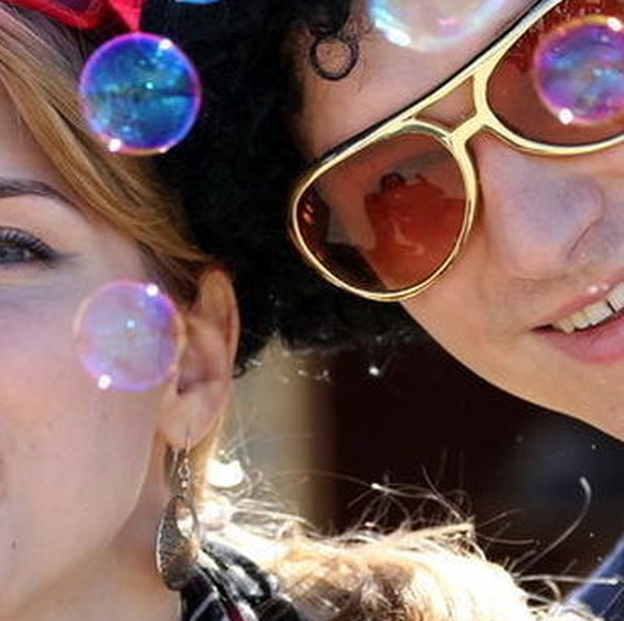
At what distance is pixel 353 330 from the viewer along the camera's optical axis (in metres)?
2.97

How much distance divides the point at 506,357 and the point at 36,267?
1.65 ft

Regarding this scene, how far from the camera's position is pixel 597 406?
248 centimetres

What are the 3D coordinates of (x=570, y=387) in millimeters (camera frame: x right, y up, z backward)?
(270, -81, -2498)

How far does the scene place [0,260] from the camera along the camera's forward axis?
239 cm

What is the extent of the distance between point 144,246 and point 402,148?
0.30 meters

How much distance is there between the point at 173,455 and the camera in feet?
8.67

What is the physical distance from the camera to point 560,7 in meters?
2.41

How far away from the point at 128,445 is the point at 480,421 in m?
3.87

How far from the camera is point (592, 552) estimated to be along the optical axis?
19.7 feet

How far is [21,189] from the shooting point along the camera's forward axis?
241cm

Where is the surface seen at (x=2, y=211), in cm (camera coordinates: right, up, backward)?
(-31, 10, -240)

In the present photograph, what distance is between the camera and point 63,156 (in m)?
2.44

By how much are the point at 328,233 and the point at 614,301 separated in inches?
12.9

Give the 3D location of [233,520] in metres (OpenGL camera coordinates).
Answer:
(-0.10, -0.27, -3.10)

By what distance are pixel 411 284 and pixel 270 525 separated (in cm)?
64

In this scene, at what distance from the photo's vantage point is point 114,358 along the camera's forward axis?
2336 mm

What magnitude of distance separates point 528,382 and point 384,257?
203 millimetres
